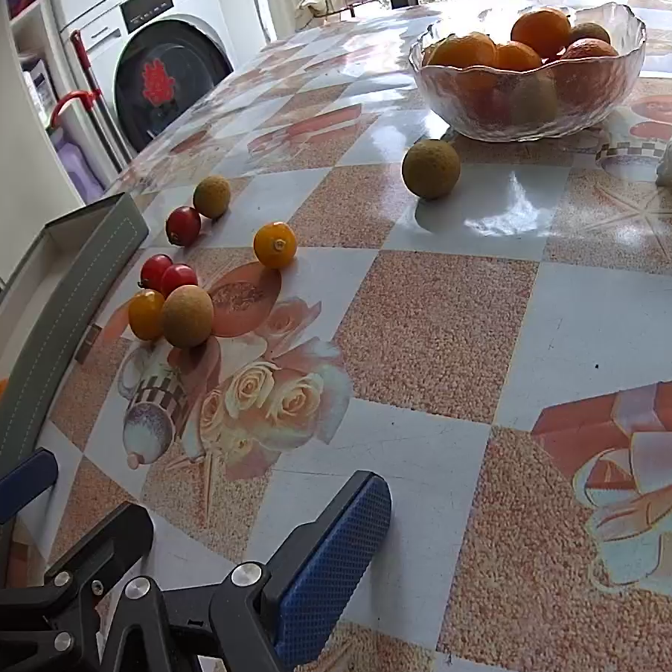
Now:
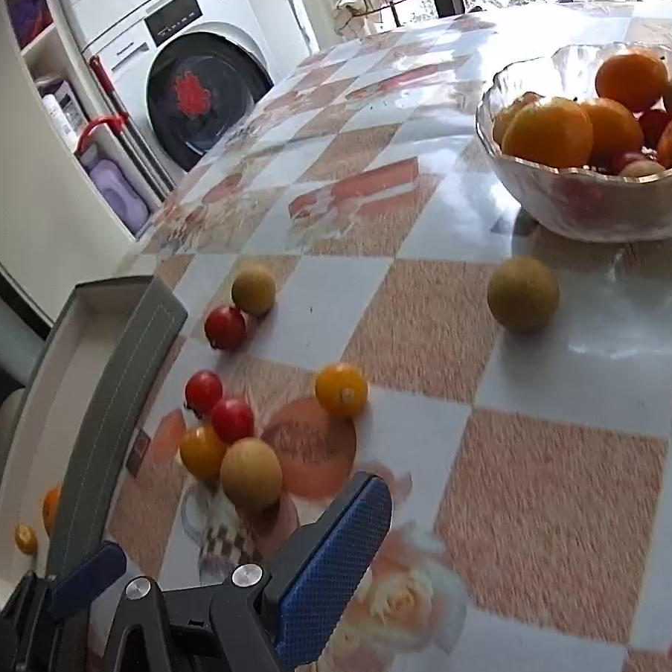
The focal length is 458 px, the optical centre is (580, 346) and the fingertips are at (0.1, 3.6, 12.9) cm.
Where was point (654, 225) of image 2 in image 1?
[543, 124]
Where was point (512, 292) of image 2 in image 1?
[421, 158]
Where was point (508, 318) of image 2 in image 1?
[416, 183]
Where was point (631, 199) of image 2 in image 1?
[522, 93]
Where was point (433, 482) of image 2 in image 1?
[339, 306]
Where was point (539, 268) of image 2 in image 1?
[444, 145]
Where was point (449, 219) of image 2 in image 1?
[382, 139]
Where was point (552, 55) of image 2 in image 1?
[479, 15]
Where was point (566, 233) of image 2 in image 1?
[472, 132]
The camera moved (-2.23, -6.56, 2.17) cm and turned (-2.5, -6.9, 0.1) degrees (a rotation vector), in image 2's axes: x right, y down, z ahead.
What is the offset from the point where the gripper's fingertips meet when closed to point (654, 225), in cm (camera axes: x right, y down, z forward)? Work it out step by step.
In image 1: (543, 124)
Lens distortion: too large to triangulate
Estimated depth ≈ 15.8 cm
Right of the camera = (x − centre x) × depth ÷ focal length = (654 − 580) × 15.8 ÷ 458 = 2.6 cm
Down from the camera = (y − centre y) × depth ÷ focal length = (225 − 346) × 15.8 ÷ 458 = -4.2 cm
From the fingertips = (right, down, depth) − fingertips = (2.6, -4.2, 15.8) − (0.1, 3.6, 12.9) = (2.5, -7.8, 2.9) cm
Is that point where the fingertips would close? no
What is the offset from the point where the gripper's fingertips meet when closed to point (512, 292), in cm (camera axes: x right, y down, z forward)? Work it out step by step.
In image 1: (421, 158)
Lens distortion: too large to triangulate
Estimated depth ≈ 15.0 cm
Right of the camera = (x − centre x) × depth ÷ focal length = (512 − 580) × 15.0 ÷ 458 = -2.2 cm
Down from the camera = (y − centre y) × depth ÷ focal length = (292 − 346) × 15.0 ÷ 458 = -1.8 cm
From the fingertips = (right, down, depth) − fingertips = (-2.2, -1.8, 15.0) − (0.1, 3.6, 12.9) = (-2.3, -5.4, 2.1) cm
Is that point where the fingertips would close? no
